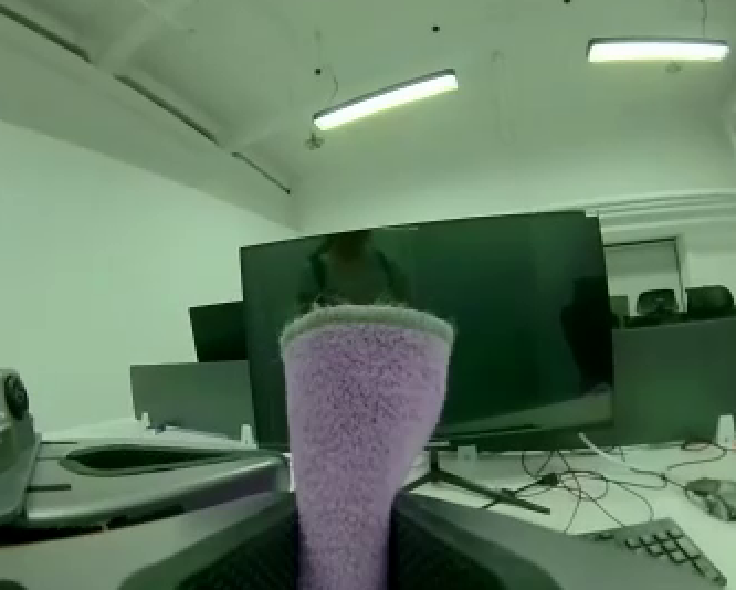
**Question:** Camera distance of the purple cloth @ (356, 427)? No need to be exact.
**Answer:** 9 cm

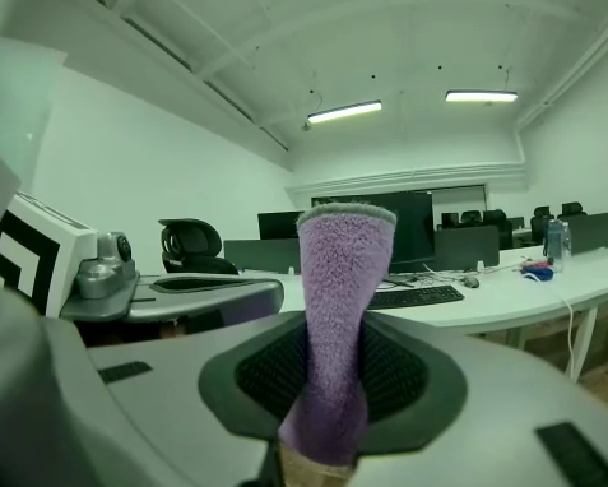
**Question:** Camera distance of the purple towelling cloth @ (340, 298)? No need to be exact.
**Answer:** 10 cm

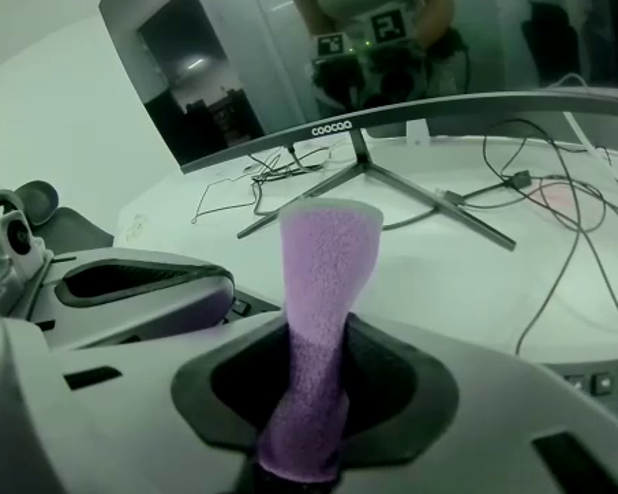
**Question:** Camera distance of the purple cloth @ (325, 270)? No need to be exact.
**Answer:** 10 cm

